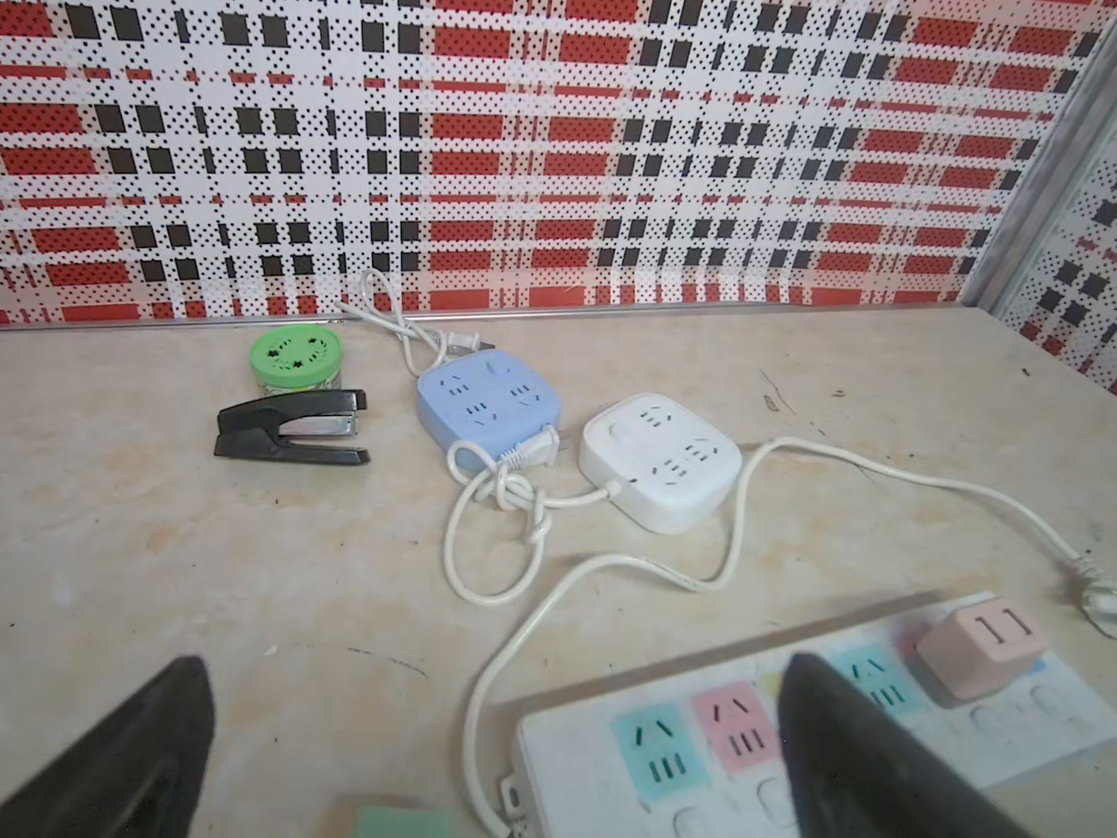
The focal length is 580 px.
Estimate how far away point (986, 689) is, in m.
0.279
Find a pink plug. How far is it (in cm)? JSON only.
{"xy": [983, 648], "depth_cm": 26.6}
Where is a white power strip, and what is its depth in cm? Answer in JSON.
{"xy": [650, 787], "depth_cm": 25.3}
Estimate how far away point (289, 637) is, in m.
0.325
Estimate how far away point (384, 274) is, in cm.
63.0
